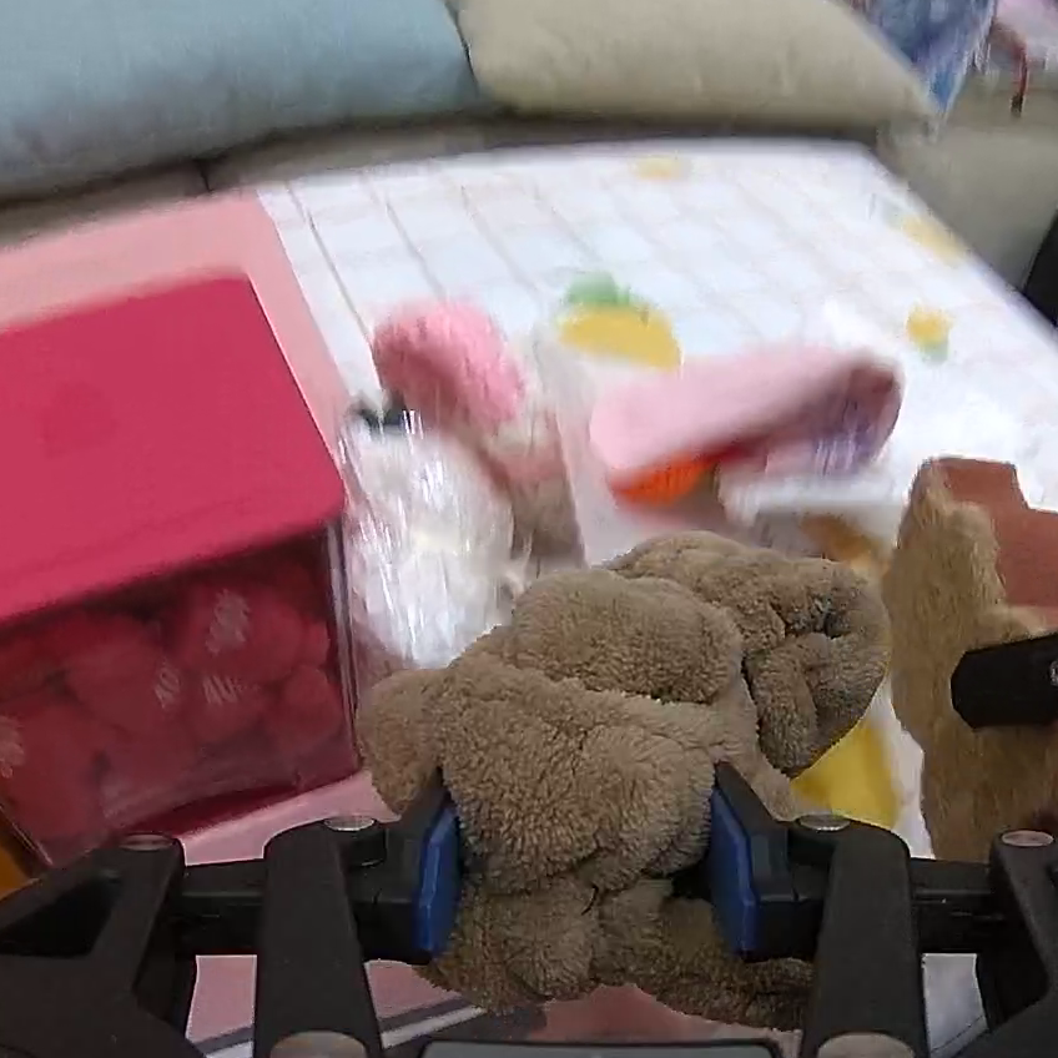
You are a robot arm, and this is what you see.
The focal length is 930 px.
As seen in the frame, should the brown plush toy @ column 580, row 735 be carried up or down to reach the pink cloth @ column 781, row 408?
1: up 2: down
-> 1: up
Left or right: which way does the pink cloth @ column 781, row 408 travel to reach the brown plush toy in this shot?
1: left 2: right
-> 1: left
In this gripper camera view, is the pink cloth @ column 781, row 408 too wide to fit between fingers that open to 20 millimetres?
1: No 2: Yes
-> 2: Yes
Does sliding the brown plush toy across to the pink cloth @ column 781, row 408 bring it closer to the camera or take it farther from the camera?
1: farther 2: closer
-> 1: farther
